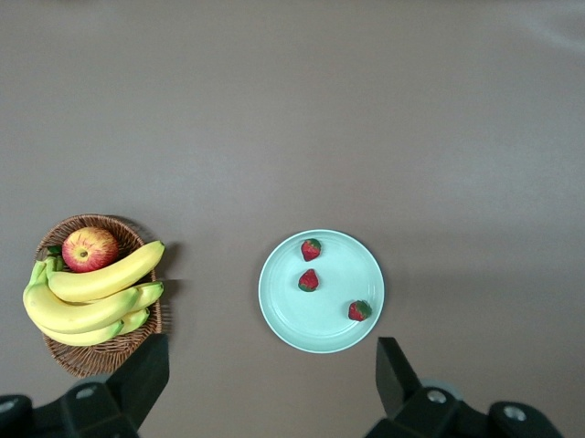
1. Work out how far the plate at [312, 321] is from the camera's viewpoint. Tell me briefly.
Along the camera's viewing axis, the plate at [312, 321] is 582 mm out.
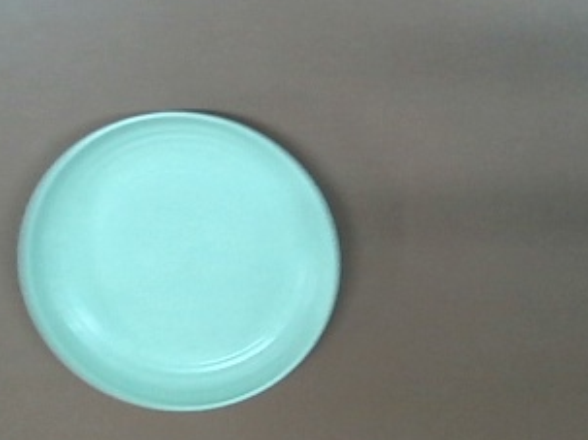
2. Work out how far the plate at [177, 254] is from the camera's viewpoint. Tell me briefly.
Along the camera's viewing axis, the plate at [177, 254] is 493 mm out.
